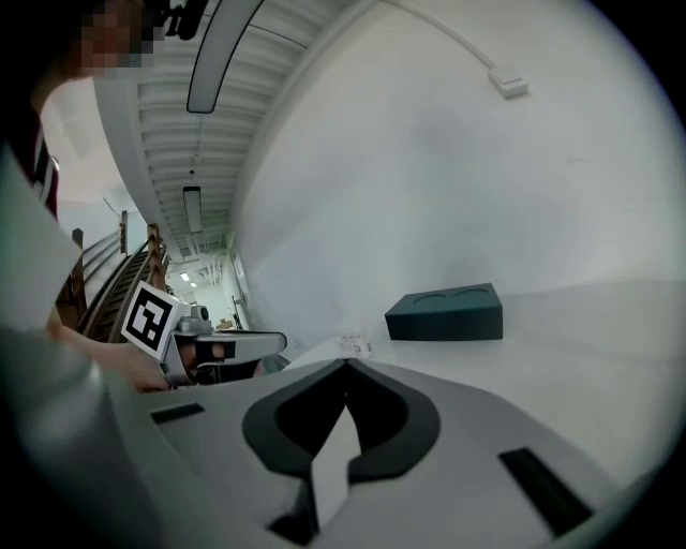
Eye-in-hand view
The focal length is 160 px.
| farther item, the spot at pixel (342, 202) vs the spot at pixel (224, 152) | The spot at pixel (224, 152). |
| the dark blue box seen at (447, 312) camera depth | 0.274 m. |
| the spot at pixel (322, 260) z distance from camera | 0.856 m. |
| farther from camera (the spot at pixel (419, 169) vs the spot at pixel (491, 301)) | The spot at pixel (419, 169). |
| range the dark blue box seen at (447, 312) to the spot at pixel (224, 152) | 2.125 m. |
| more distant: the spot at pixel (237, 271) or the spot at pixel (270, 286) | The spot at pixel (237, 271). |
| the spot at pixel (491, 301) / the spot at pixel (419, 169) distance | 0.427 m. |
